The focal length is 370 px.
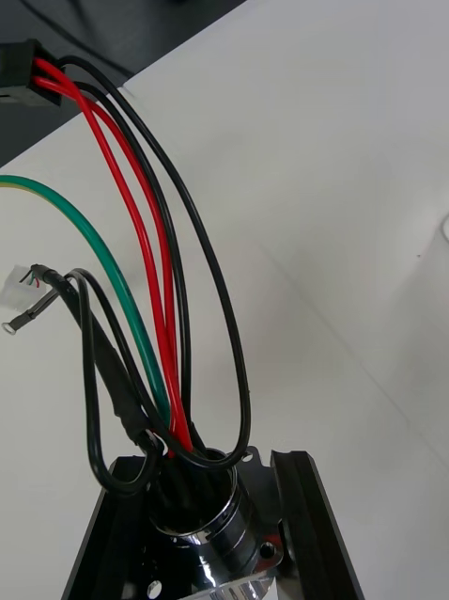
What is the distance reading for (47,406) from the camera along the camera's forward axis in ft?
0.790

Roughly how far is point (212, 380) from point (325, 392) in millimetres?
87

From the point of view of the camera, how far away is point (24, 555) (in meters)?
0.230

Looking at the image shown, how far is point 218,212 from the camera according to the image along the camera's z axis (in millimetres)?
275

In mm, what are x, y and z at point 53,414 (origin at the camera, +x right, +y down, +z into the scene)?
(-113, 76, 241)

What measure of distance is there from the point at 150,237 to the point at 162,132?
0.081 m

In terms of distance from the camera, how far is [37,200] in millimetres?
251

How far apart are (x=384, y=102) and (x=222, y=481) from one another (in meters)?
0.338

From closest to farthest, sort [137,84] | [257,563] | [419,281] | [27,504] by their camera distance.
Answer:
[257,563], [27,504], [137,84], [419,281]

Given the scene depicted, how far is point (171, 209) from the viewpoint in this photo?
0.269 meters

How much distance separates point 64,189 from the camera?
0.255 m

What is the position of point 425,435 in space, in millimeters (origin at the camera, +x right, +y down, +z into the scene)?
(160, 108, 292)

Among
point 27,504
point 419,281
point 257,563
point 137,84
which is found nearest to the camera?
point 257,563

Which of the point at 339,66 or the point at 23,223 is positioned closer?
the point at 23,223

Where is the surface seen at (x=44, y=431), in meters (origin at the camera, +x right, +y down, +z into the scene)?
(-0.118, 0.086, 0.239)

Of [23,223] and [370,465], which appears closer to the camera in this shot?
[23,223]

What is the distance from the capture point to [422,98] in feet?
1.048

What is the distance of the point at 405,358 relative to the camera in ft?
0.966

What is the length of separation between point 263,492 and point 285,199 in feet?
0.767

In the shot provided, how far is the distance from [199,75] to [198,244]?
0.134 meters

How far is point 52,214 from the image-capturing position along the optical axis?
9.92 inches

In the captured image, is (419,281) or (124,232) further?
(419,281)

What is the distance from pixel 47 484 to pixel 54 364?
7.8 cm
